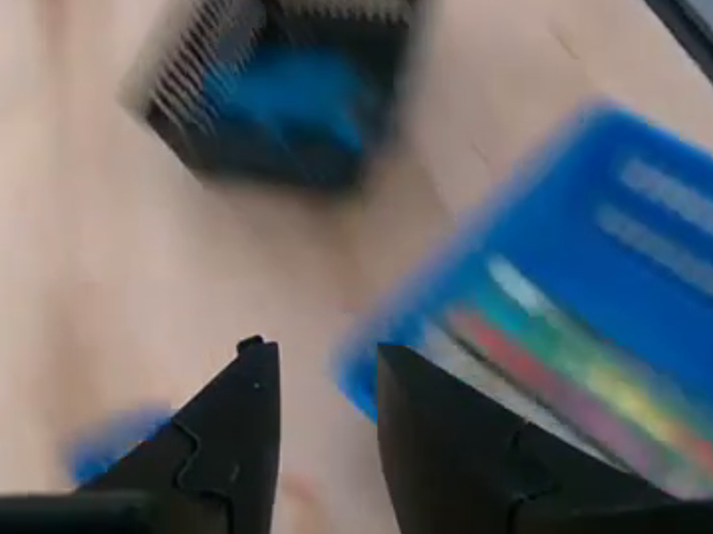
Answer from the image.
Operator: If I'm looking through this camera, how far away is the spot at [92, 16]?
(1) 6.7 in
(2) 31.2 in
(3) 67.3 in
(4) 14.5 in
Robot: (4) 14.5 in
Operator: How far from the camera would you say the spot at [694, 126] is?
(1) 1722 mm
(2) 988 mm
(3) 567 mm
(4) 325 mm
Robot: (4) 325 mm
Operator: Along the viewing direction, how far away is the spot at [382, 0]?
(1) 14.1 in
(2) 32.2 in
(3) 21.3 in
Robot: (1) 14.1 in
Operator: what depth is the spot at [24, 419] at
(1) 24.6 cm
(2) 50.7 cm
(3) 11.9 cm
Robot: (1) 24.6 cm
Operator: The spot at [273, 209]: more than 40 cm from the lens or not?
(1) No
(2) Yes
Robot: (1) No
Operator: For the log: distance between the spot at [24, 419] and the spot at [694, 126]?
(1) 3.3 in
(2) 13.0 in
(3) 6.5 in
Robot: (2) 13.0 in
